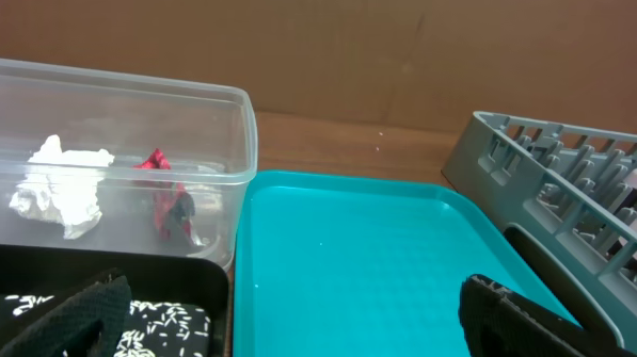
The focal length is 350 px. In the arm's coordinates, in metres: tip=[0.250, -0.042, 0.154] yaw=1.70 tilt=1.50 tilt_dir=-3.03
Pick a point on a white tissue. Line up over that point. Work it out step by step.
White tissue: pixel (54, 196)
Where the gripper would land: below the picture
Error right in the picture ≈ -0.151 m
Error up in the picture ≈ 0.128 m
Picture right, in the arm's axes = (cos(yaw), sin(yaw)) = (cos(1.70), sin(1.70)) = (-0.129, 0.992)
Picture up, in the arm's axes = (-sin(yaw), cos(yaw)) = (-0.992, -0.129)
Move = error right * picture right + error up * picture up = -0.151 * (-0.129, 0.992) + 0.128 * (-0.992, -0.129) = (-0.107, -0.166) m
Goal = tip + move = (0.250, -0.042) + (-0.107, -0.166) = (0.143, -0.208) m
Distance to move = sqrt((-0.107)^2 + (-0.166)^2) = 0.197 m
Lined up to begin with (within 0.02 m)? 0.197 >= 0.02, so no
